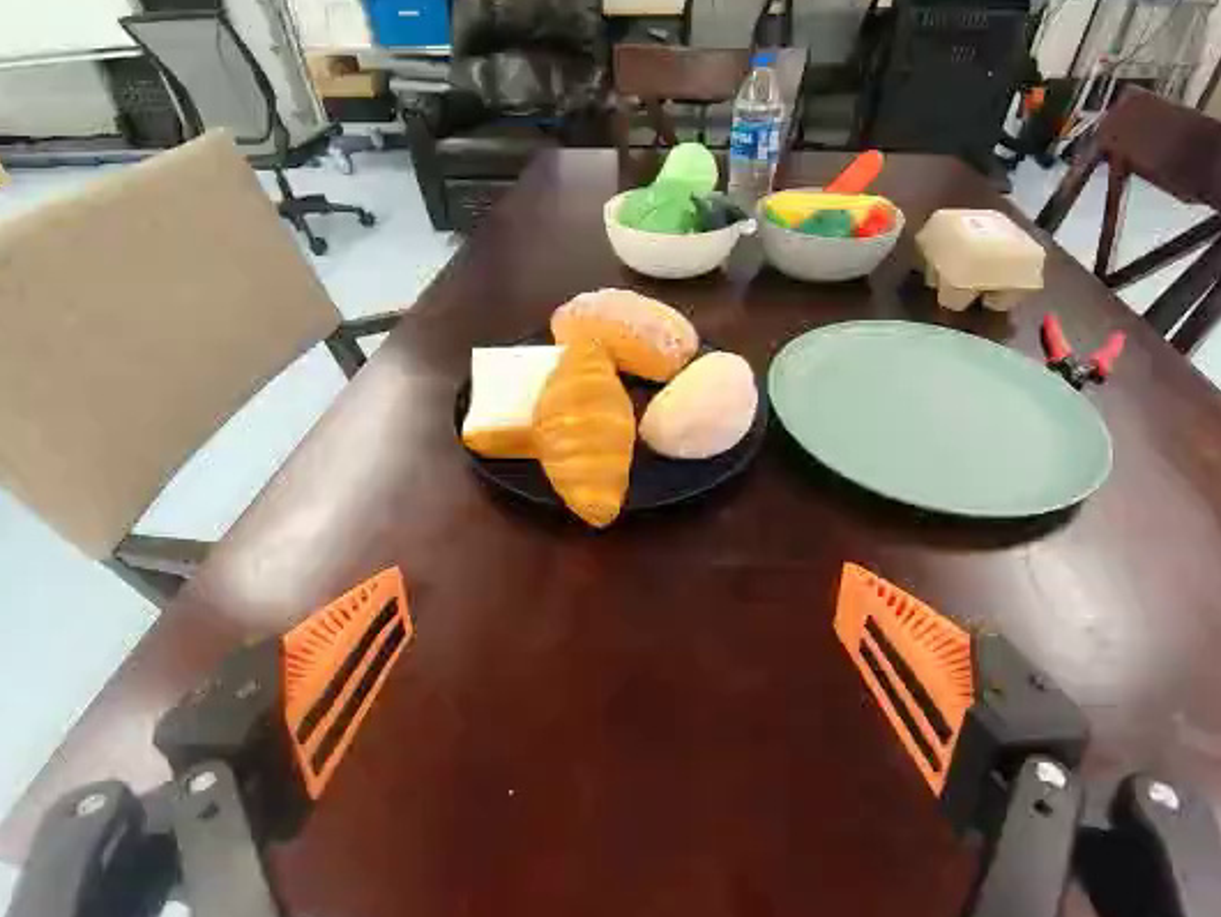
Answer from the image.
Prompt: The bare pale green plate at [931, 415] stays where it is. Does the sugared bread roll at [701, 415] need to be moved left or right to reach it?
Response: right

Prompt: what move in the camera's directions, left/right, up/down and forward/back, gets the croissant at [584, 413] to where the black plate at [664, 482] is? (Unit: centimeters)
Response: right 5.5 cm; down 4.5 cm; forward 4.1 cm

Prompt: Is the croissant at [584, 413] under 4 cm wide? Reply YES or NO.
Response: NO

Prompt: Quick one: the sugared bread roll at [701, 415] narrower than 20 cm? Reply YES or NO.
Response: YES

